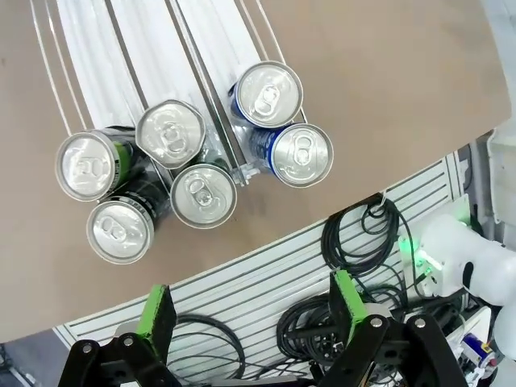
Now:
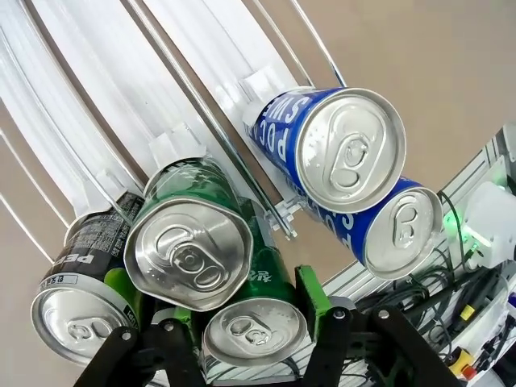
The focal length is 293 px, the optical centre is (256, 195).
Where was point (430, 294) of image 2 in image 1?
hidden
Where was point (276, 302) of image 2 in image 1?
[210, 164]
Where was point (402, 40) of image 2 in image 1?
[357, 64]
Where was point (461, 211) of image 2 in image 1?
[418, 236]
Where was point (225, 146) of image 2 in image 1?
[210, 108]
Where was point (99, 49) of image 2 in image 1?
[145, 32]
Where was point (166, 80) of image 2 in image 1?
[183, 61]
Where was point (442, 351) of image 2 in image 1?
[390, 376]
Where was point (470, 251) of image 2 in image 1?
[423, 275]
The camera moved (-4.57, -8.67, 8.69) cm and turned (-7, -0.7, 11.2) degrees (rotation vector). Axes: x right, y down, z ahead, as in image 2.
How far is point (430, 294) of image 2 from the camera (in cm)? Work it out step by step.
Same point in image 1: hidden, so can't triangulate
Depth ≈ 55.4 cm
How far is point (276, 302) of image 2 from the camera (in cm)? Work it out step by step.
Same point in image 1: (210, 164)
Lens distortion: small
With the camera's turn undone = (210, 164) rotated by (7, 0.7, -11.2) degrees = (204, 137)
Shift in y = 137 − 302 = -165 px
Pixels from centre = 137 − 195 = -58 px
Depth = (focal length × move down − pixels from centre × move ahead) / shift = (293 × (-8.67) − (-58) × 8.69) / (-165) = (-2540.31 − (-504.02)) / (-165) = -2036.29 / (-165) = 12.3 cm
